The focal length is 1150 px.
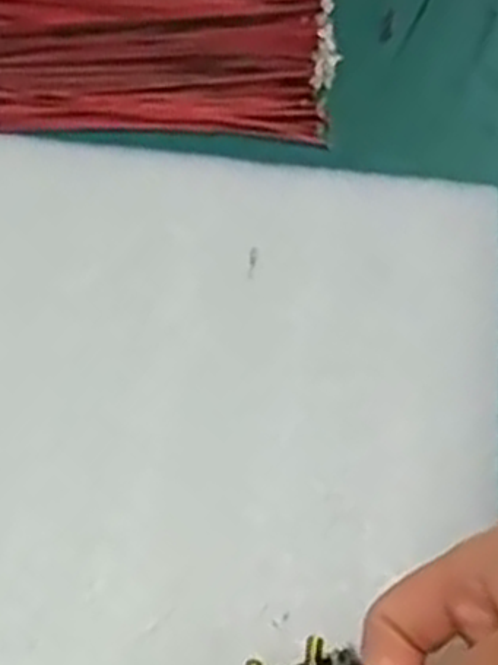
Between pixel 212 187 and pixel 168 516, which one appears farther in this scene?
pixel 212 187

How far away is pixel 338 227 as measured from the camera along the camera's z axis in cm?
39.2

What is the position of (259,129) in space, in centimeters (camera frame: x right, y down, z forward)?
(0.4, -7.6, 43.2)

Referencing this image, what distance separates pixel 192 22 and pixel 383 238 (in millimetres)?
130

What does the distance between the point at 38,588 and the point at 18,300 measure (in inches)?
4.06

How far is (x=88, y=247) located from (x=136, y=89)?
0.085 meters

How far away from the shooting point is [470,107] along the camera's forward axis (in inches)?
17.55

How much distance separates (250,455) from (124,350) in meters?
0.055

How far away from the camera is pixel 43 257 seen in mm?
382

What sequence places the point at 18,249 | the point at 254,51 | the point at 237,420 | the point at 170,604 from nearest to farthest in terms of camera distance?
the point at 170,604, the point at 237,420, the point at 18,249, the point at 254,51

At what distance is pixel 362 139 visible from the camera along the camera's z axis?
43.3 centimetres

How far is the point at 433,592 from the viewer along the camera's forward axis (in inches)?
10.93

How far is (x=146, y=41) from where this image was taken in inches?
17.77

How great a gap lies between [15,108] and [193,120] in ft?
0.220

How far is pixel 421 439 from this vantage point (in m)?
0.339

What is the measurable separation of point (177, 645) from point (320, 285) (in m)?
0.133

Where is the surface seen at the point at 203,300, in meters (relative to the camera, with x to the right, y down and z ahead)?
(-0.015, -0.010, 0.375)

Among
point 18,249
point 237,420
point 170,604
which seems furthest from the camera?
point 18,249

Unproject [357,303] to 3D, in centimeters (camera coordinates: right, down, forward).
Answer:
(3.5, -0.9, 37.4)

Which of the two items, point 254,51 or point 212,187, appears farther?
point 254,51

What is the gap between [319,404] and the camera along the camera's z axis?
13.87 inches

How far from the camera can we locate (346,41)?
18.33 inches

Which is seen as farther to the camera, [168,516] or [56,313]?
[56,313]
